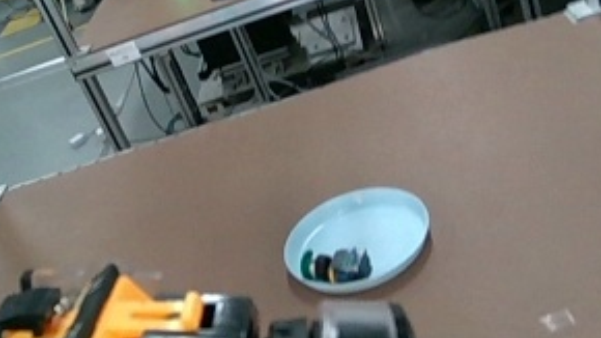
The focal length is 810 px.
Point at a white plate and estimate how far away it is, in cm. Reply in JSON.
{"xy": [378, 220], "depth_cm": 101.0}
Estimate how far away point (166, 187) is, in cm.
131.4
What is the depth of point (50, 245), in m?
1.281
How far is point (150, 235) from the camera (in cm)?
119.9
